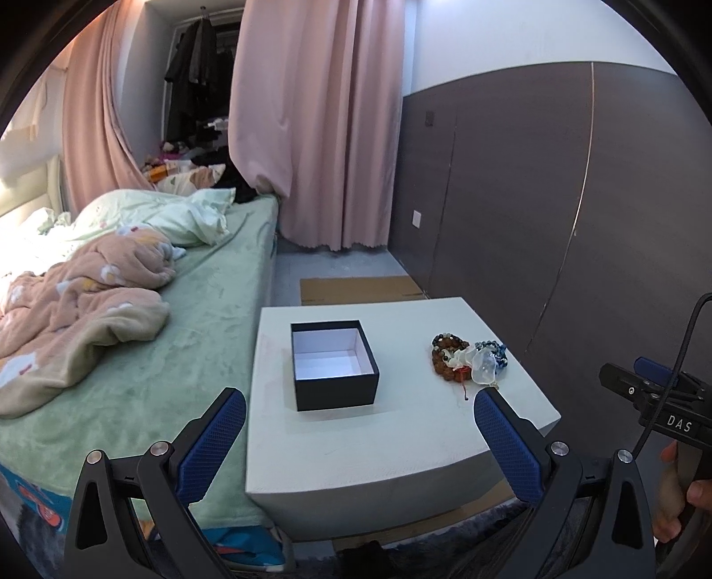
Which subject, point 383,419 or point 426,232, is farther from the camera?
point 426,232

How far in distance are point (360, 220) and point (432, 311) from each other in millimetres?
1412

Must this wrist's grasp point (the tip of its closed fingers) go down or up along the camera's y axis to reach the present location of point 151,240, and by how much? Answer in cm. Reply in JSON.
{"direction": "up", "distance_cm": 20.3}

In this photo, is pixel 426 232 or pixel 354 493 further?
pixel 426 232

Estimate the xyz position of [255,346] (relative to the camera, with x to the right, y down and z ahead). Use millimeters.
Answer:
(-180, 63, 451)

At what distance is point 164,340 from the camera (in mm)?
404

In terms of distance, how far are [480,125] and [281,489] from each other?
1267mm

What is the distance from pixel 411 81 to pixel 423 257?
4.217 feet

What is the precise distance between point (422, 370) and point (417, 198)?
1.353m

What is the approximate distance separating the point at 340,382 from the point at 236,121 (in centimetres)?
158.3

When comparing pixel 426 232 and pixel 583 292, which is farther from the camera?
pixel 426 232

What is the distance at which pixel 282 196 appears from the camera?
1.562 m

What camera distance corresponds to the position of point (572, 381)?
0.591 m

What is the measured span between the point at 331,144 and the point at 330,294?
94.6cm

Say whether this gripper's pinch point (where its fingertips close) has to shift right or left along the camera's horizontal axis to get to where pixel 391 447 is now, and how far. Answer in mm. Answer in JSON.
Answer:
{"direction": "right", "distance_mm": 39}

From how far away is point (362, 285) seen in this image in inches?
62.28

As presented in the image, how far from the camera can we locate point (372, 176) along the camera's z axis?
1.652 metres

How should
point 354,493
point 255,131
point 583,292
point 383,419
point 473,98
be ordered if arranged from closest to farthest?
point 354,493, point 383,419, point 583,292, point 473,98, point 255,131

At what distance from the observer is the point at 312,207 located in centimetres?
168.6

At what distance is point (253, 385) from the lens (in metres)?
0.357

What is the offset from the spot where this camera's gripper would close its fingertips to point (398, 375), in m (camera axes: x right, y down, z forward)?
(0.060, 0.064, 0.273)

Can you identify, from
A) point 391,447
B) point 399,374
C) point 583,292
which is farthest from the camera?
point 583,292

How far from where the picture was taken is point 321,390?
1.039ft

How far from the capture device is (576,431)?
1.787 feet

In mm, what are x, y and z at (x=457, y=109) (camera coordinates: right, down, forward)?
(463, -936, 969)

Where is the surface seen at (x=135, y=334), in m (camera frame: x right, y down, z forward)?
(-0.384, 0.043, 0.356)

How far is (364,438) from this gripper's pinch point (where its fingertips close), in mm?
213
